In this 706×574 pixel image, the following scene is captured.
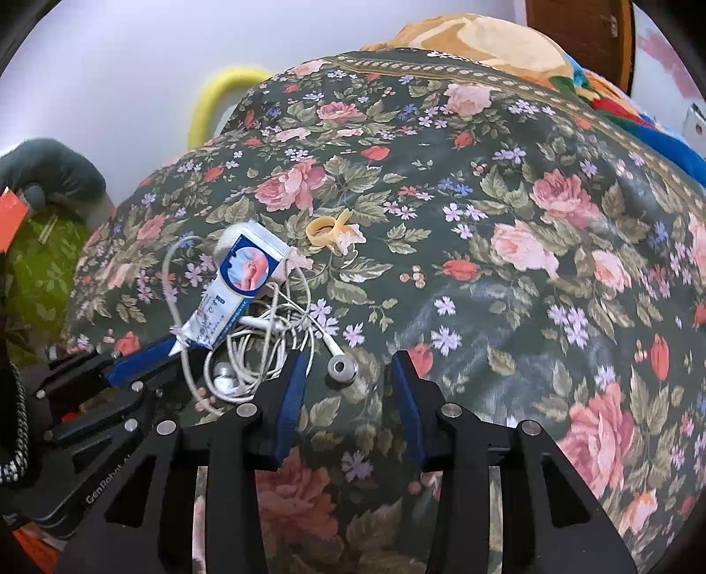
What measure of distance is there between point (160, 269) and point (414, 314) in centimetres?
18.1

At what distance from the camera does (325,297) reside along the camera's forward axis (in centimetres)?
15.8

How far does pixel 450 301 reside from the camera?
13.8 cm

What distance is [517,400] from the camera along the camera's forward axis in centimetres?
10.0

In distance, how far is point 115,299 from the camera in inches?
6.49

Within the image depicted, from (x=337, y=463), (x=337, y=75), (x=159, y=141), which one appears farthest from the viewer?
(x=159, y=141)

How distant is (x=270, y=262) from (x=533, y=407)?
0.15 m

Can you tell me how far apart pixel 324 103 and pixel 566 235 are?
31.5 cm

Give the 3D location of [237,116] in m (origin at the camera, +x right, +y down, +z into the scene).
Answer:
(-0.174, -0.287, 0.354)

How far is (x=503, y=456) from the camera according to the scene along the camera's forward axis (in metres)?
0.06

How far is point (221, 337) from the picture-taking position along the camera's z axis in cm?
14.3

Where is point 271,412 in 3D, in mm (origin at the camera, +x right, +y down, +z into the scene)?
(-23, 38, 78)

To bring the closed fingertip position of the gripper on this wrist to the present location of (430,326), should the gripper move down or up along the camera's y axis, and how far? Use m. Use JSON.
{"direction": "up", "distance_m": 0.019}

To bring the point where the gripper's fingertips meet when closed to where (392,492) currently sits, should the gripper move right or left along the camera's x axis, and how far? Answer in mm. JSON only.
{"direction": "right", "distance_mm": 20}

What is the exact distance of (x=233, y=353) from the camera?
0.477 ft

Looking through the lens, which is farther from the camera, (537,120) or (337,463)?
(537,120)

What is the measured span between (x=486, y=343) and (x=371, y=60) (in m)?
0.42

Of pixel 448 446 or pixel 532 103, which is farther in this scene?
pixel 532 103

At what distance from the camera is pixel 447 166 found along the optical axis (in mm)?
199

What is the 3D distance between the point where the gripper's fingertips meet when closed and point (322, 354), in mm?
17

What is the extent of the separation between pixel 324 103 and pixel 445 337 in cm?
32.8

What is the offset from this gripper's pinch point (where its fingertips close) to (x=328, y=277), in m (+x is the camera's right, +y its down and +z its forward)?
(-0.011, -0.045, 0.036)

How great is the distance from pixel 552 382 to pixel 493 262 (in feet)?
0.25

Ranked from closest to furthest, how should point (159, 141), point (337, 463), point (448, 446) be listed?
point (448, 446)
point (337, 463)
point (159, 141)

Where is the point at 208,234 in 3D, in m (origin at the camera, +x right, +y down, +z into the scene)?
(-0.099, -0.042, 0.180)

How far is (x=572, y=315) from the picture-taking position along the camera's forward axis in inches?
4.34
